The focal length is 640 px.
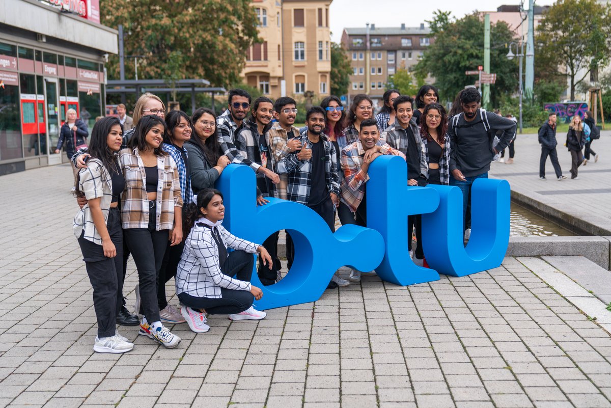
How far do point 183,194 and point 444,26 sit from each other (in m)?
53.9

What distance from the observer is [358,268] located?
242 inches

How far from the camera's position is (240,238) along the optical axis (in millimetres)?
5363

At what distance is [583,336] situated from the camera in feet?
15.8

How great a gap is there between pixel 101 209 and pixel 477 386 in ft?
9.24

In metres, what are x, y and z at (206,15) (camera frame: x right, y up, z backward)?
(-5.38, 10.23, -34.62)

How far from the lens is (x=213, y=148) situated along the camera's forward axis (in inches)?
223

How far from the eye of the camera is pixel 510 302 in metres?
5.74

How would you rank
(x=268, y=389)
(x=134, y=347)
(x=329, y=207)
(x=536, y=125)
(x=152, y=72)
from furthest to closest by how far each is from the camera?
(x=536, y=125) → (x=152, y=72) → (x=329, y=207) → (x=134, y=347) → (x=268, y=389)

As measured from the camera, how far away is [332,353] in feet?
15.1

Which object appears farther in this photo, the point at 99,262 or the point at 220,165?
the point at 220,165

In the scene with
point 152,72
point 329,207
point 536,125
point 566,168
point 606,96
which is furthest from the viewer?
point 606,96

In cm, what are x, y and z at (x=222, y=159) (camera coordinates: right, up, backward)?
(-72, 39, -555)

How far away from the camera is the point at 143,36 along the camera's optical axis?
34531 mm

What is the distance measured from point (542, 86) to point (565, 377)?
176 ft

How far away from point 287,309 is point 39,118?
654 inches

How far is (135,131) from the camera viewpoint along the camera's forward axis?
479cm

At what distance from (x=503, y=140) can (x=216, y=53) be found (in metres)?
29.5

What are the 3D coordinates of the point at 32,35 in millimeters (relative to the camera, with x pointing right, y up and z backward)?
(-8182, 5057, -19125)

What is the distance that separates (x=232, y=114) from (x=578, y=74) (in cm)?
7482

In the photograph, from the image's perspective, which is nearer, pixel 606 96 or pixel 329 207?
pixel 329 207

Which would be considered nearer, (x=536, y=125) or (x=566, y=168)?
(x=566, y=168)

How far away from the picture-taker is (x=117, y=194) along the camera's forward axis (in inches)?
183
